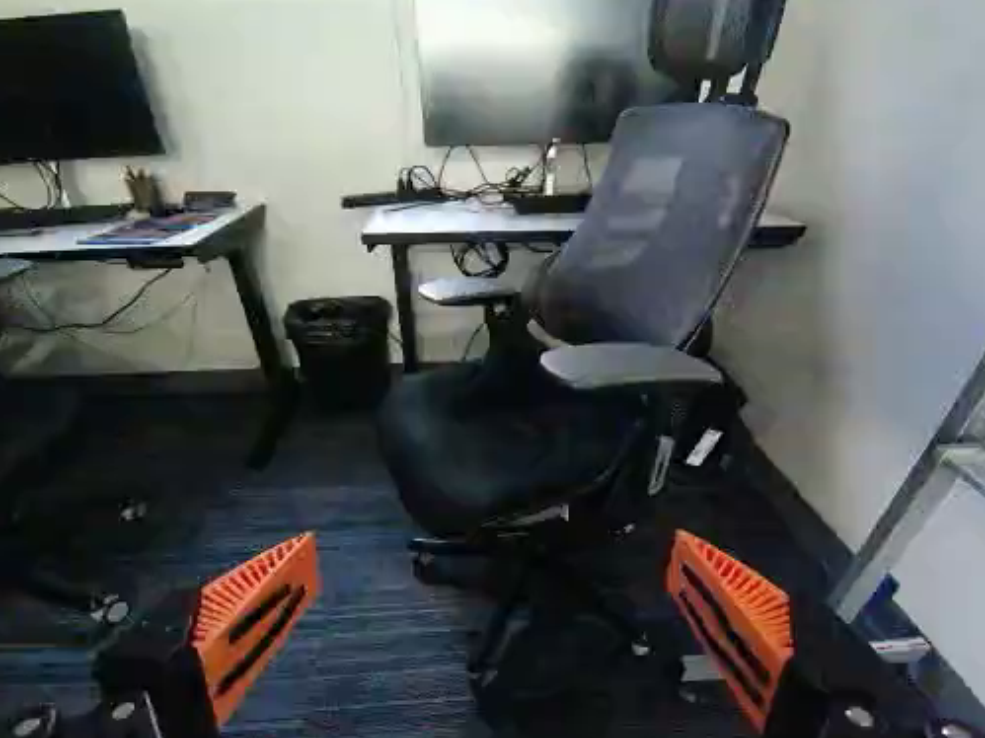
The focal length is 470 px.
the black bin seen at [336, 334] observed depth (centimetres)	174
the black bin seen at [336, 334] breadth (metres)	0.33
